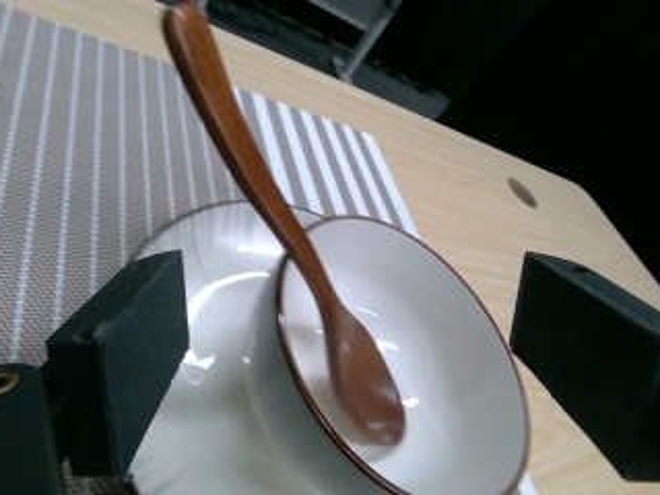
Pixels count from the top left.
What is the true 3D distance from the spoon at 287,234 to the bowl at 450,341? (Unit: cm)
~10.6 cm

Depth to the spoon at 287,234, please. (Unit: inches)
Estimated at 5.8 in.

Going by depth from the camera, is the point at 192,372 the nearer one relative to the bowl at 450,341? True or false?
true

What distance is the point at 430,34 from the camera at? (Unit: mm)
Looks like 2487 mm.

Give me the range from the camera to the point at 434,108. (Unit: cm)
272.2 cm or so.

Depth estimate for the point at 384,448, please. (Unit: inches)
Depth: 7.5 in.

